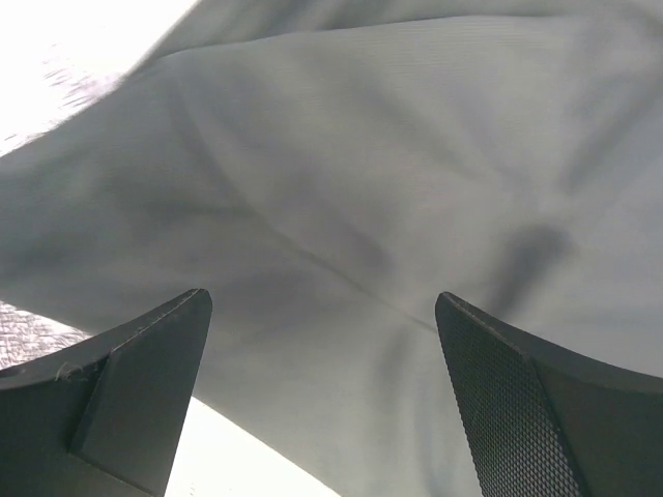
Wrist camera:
Right or left: which way to slide the gripper toward the fabric seen at (374,157)? Tell me briefly.

Right!

What depth would a depth sensor at the camera report for the fabric seen at (374,157)? In meters, please. Answer in a sentence.

That's 0.176 m.

